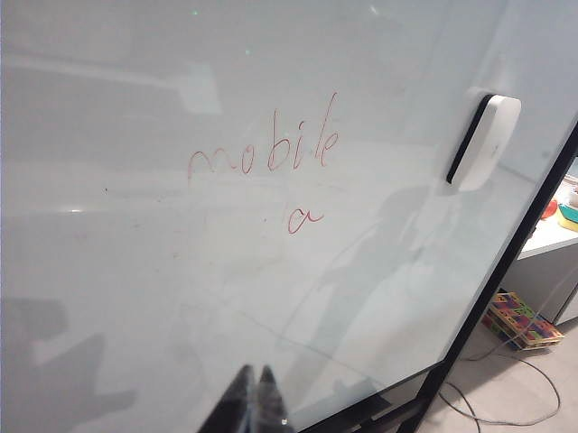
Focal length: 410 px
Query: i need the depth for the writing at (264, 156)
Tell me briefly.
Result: Somewhere near 0.372 metres.
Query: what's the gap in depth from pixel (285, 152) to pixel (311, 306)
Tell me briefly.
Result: Roughly 0.148 metres farther from the camera.
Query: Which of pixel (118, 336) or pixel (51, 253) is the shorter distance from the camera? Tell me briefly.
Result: Pixel (51, 253) is nearer.
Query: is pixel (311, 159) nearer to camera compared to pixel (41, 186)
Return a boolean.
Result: False
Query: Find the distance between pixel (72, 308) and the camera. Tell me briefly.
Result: Looks like 0.334 metres.
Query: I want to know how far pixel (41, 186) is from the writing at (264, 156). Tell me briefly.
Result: Just about 0.175 metres.
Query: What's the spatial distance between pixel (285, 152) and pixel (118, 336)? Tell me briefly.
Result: It's about 0.227 metres.
